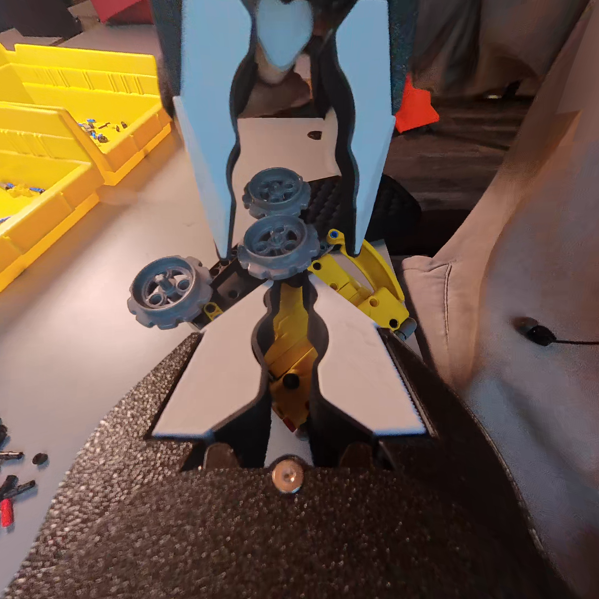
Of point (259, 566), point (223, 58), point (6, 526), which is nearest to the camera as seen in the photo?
point (259, 566)

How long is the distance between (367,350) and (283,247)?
64 millimetres

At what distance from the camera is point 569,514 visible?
158 mm

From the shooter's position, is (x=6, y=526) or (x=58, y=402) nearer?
(x=6, y=526)

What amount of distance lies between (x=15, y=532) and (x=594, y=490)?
1.129 feet

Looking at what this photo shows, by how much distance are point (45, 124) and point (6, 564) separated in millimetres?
409

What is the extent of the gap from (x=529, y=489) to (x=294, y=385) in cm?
17.6

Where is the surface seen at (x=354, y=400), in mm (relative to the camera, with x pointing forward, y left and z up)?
(71, -14, -27)

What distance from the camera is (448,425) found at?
0.214ft

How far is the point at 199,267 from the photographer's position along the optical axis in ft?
0.429

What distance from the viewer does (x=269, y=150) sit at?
0.467 metres

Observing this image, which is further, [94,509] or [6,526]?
[6,526]

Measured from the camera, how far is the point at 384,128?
0.125 m

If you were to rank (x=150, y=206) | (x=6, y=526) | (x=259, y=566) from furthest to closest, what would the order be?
(x=150, y=206) → (x=6, y=526) → (x=259, y=566)

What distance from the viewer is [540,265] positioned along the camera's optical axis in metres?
0.180

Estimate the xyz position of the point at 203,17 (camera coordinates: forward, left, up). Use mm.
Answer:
(100, 35, 102)

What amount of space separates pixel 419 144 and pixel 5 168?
2321 mm

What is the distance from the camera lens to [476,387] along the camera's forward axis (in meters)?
0.193

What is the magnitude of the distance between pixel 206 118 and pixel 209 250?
0.227 meters

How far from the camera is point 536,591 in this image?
1.56 inches

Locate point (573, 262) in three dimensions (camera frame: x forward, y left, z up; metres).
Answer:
(0.163, -0.164, 0.022)

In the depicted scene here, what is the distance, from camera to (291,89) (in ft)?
0.532

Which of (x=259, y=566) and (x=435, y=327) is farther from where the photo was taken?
(x=435, y=327)
